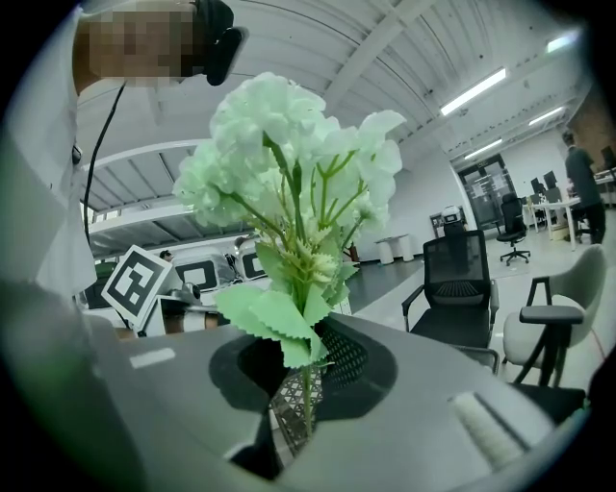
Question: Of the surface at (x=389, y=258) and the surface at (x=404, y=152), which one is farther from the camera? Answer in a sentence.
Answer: Comparing the surface at (x=389, y=258) and the surface at (x=404, y=152), the more distant object is the surface at (x=389, y=258).

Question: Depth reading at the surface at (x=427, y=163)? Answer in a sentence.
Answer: From the lens, the surface at (x=427, y=163) is about 9 feet away.

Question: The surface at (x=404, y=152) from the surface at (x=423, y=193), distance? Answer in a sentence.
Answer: The direct distance between the surface at (x=404, y=152) and the surface at (x=423, y=193) works out to 4 feet.

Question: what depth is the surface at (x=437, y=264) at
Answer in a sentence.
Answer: The distance between the lens and the surface at (x=437, y=264) is 3 feet.

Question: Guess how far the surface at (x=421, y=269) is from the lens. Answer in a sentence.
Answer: Looking through the camera, the surface at (x=421, y=269) is about 8 feet away.

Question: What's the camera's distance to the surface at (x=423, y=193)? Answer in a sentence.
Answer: The distance from the camera to the surface at (x=423, y=193) is 9 feet.

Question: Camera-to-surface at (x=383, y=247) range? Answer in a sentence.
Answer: The surface at (x=383, y=247) is at a depth of 12 feet.

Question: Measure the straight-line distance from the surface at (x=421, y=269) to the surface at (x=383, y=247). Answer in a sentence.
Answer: The actual distance between the surface at (x=421, y=269) and the surface at (x=383, y=247) is close to 5 feet.

